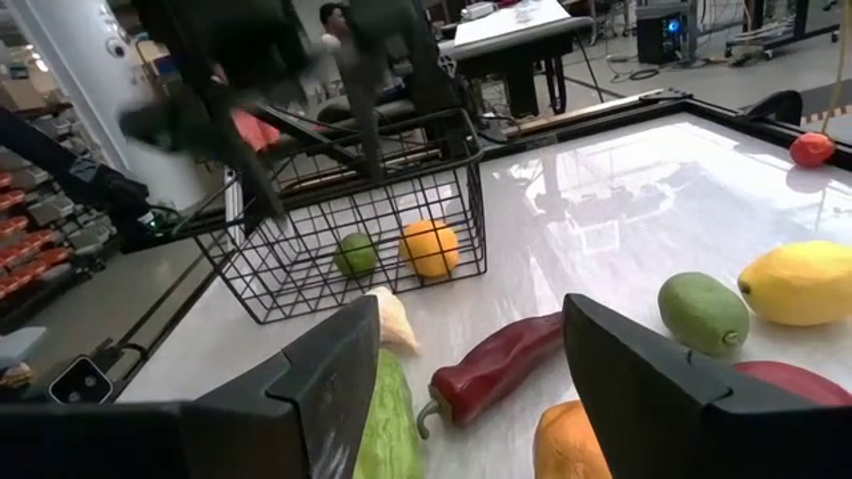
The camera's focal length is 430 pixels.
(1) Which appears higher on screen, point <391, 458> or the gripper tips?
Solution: The gripper tips are higher in the photo.
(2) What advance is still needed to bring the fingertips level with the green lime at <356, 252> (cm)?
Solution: 32.3 cm ahead.
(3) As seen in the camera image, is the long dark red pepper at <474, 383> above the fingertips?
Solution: No.
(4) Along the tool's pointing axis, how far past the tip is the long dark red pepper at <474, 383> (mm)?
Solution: Still 118 mm.
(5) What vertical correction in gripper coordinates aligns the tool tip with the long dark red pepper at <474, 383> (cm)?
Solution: Go 11.6 cm down.
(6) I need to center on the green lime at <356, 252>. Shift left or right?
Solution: Going by the photo, left.
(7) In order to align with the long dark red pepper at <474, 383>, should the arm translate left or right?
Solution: Hmm, right.
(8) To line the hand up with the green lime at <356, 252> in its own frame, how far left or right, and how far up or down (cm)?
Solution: The gripper should go 9.0 cm left and 11.3 cm down.
